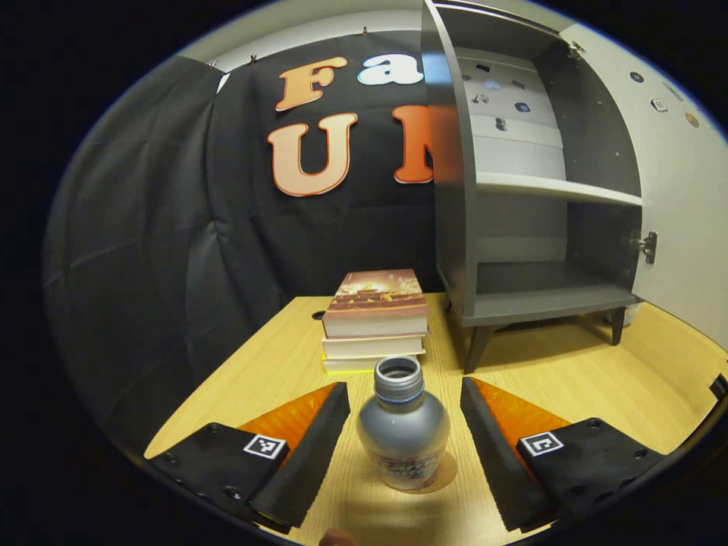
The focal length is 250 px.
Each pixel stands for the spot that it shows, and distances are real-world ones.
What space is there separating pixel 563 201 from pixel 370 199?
0.568 m

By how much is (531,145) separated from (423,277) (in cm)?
56.0

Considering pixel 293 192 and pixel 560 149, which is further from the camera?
pixel 293 192

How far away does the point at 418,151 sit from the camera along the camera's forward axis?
62.5 centimetres

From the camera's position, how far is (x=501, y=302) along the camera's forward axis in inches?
12.28

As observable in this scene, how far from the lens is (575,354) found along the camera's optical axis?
30.1cm

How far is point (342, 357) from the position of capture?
38.2 cm

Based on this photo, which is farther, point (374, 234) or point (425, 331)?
point (374, 234)

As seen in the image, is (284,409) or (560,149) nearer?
(284,409)

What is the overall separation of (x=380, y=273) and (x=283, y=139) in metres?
0.658

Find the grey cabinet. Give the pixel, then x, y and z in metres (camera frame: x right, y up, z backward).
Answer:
(525, 220), at (0.390, 0.152, -0.487)

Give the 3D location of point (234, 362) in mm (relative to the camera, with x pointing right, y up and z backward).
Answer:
(-287, -211, -438)

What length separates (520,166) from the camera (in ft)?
1.522

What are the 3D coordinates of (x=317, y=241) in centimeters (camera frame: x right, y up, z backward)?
(-16.2, 12.2, -81.8)

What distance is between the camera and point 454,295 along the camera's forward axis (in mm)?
353

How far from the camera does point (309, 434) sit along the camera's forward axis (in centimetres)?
8.6

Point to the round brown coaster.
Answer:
(443, 472)

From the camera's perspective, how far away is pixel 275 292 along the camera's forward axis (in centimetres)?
99.2

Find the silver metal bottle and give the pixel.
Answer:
(403,428)

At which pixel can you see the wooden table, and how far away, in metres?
(585, 379), 0.232 metres

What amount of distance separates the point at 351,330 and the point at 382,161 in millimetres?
576
